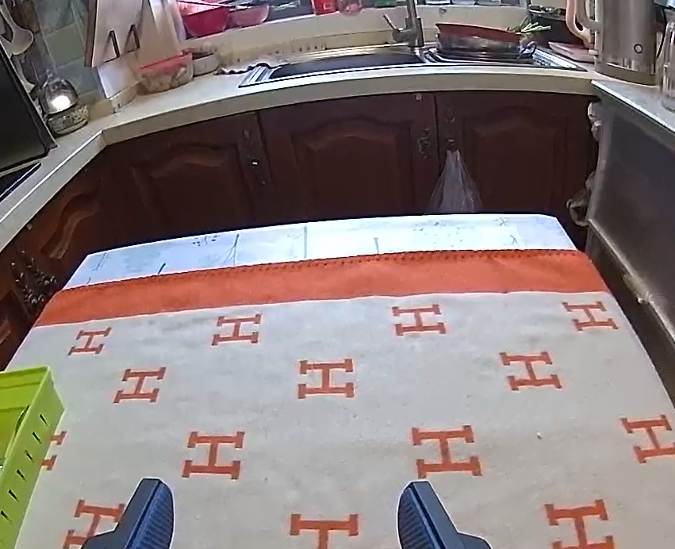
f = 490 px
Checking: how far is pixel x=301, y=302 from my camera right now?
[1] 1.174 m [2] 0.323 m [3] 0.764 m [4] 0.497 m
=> 4
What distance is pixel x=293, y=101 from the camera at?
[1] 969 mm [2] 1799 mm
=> 1
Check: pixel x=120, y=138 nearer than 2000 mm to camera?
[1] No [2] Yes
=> 2
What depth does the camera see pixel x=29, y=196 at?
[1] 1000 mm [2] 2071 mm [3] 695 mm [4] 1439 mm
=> 3
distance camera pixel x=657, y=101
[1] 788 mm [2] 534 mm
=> 1
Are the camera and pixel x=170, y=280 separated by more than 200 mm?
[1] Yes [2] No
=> 1
